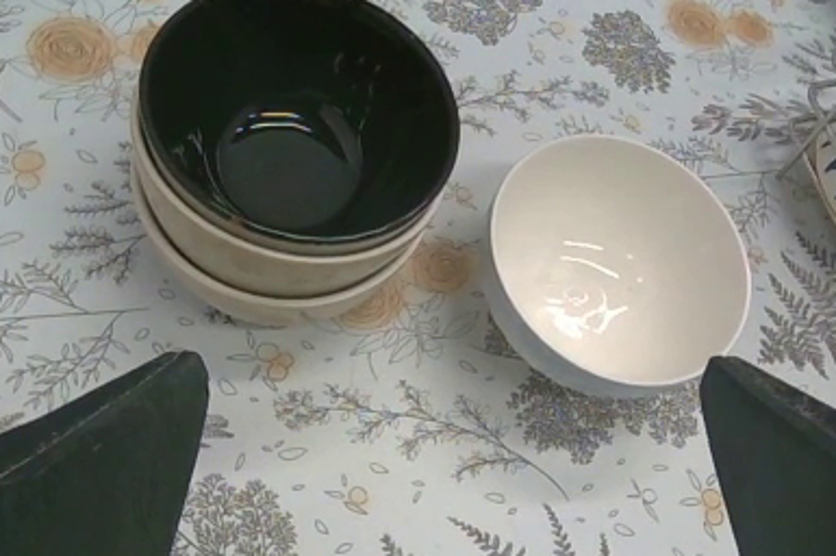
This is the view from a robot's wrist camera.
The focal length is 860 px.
Only counting the approach direction, the white bowl at (619,261) is forward of the fingertip plane by 18 centimetres.
Seen from the wrist camera, the dark bowl at (298,118) is offset from the fingertips by 6 centimetres to the left.
From the hand's current position, the white bowl at (619,261) is to the right.
